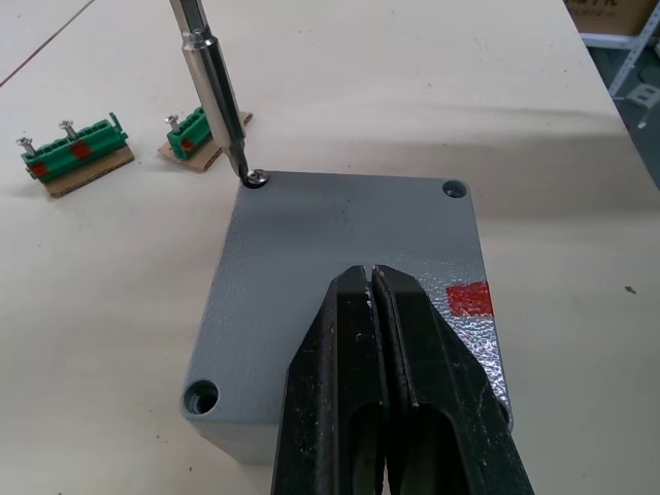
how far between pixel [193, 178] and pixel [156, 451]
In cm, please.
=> 12.9 centimetres
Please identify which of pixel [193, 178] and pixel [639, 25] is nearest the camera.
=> pixel [193, 178]
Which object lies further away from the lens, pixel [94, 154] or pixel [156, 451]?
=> pixel [94, 154]
